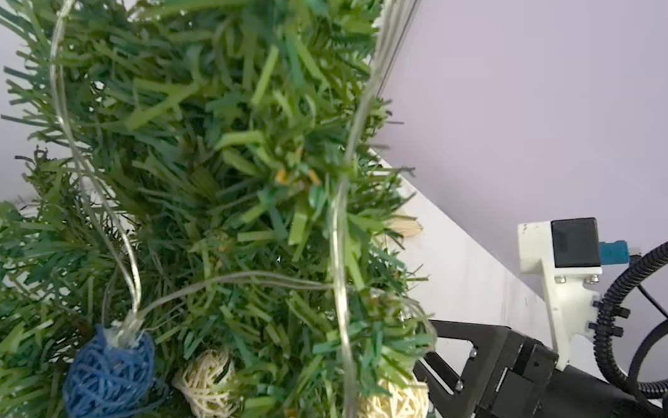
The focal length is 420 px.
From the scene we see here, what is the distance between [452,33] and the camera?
70.1cm

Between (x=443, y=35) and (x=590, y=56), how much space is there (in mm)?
208

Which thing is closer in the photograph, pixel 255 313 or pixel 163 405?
pixel 255 313

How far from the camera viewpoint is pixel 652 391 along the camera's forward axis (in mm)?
277

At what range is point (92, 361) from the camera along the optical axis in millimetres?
118

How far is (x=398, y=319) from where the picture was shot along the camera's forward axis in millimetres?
108

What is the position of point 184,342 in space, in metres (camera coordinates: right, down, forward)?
(-0.051, 0.042, 0.135)

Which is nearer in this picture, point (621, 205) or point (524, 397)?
point (524, 397)

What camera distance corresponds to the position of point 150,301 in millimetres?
130

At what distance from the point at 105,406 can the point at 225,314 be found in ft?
0.152

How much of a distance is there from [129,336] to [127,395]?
0.017 m

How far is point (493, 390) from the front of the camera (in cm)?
25.9

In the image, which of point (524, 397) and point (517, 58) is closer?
point (524, 397)

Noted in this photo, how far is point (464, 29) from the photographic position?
68.9cm

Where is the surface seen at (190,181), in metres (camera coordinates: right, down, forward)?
(-0.040, -0.007, 0.113)

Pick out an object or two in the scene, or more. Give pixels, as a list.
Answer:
- string lights (109, 376)

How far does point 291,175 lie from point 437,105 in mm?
697

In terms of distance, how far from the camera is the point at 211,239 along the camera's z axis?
0.369ft
